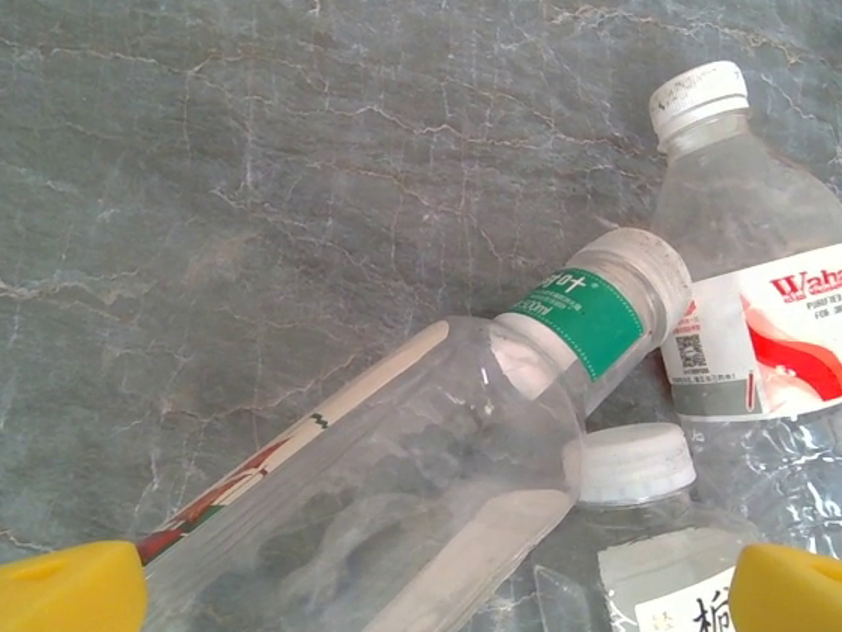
If the white label at pixel column 778, row 339 is the target, is a rightward correction in the camera view the wrong move? Format: JSON

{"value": "no"}

Placing cropped thumbnails of the white label at pixel column 778, row 339 and the bottle at pixel column 313, row 577 side by side in their original left-to-right order, which would be at the left end, the white label at pixel column 778, row 339 or the bottle at pixel column 313, row 577? Format: JSON

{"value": "the bottle"}

